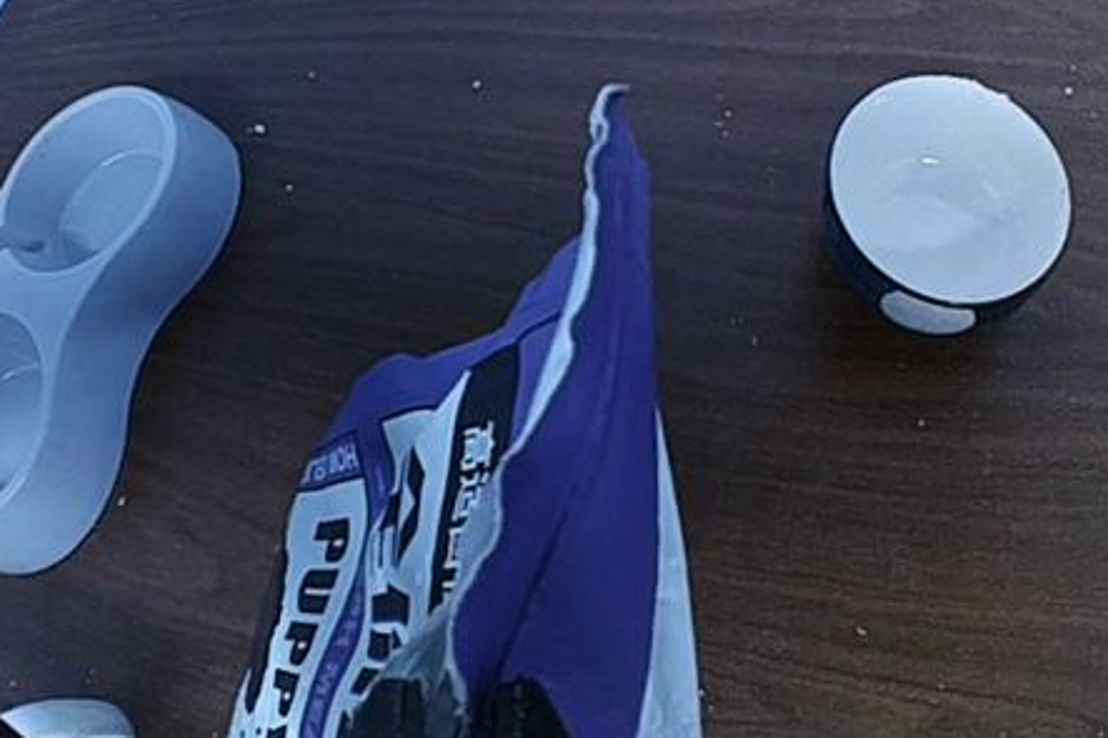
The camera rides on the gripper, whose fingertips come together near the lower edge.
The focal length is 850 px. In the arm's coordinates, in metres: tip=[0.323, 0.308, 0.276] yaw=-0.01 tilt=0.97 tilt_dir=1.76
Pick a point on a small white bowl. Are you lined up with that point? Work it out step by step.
Small white bowl: pixel (946, 208)
Spot straight below the gripper: (458, 714)
Gap right in the picture ~ 0.170 m
Gap up in the picture ~ 0.195 m
Picture right, in the arm's axes = (cos(yaw), sin(yaw)) = (cos(-0.01), sin(-0.01)) = (1.000, -0.010)
Picture up, in the arm's axes = (-sin(yaw), cos(yaw)) = (0.010, 1.000)
Move = gap right * picture right + gap up * picture up = 0.170 * (1.000, -0.010) + 0.195 * (0.010, 1.000) = (0.172, 0.193) m
Goal = tip + move = (0.323, 0.308) + (0.172, 0.193) = (0.495, 0.501) m
Length of the move = sqrt(0.172**2 + 0.193**2) = 0.259 m
Lined up (within 0.02 m)? 0.259 >= 0.02, so no
